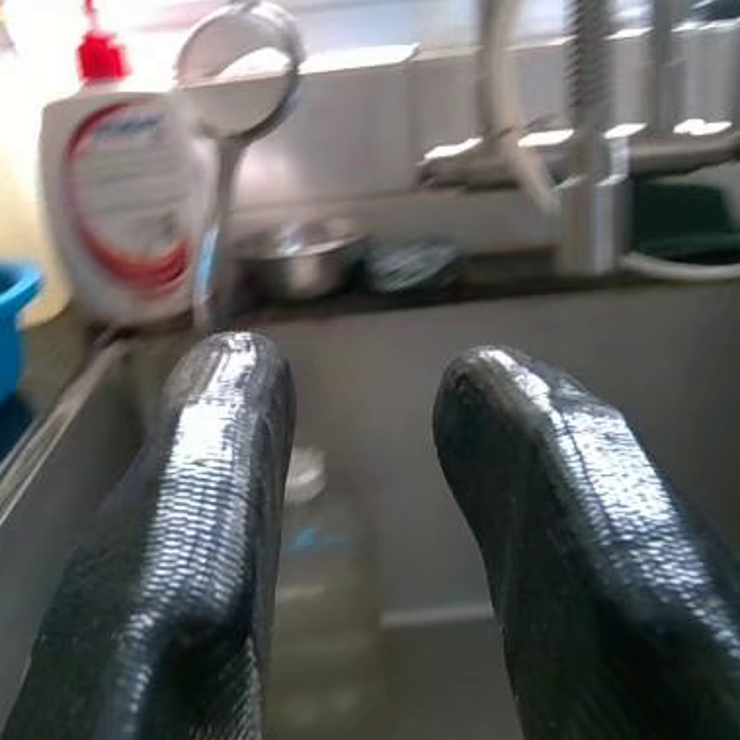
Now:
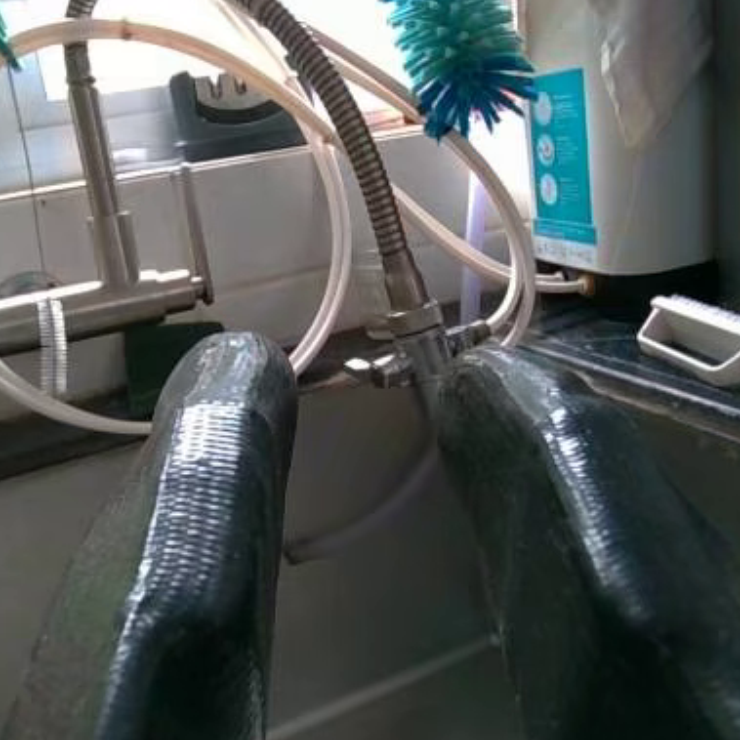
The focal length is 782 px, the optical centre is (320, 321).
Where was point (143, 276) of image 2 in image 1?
[679, 127]
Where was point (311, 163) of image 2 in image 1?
out of view
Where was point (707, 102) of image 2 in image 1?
out of view
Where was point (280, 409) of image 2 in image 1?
on the gripper
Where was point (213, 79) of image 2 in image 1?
out of view
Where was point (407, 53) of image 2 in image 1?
out of view
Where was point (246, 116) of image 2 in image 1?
out of view
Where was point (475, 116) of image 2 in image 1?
out of view
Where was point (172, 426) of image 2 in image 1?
on the gripper
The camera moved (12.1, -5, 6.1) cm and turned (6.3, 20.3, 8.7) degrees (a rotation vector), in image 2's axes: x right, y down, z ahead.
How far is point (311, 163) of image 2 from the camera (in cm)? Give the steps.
Match in image 1: out of view, so can't triangulate
Depth by eye ~ 50.5 cm
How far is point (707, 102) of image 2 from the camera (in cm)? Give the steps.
Match in image 1: out of view, so can't triangulate
Depth by eye ~ 41.6 cm
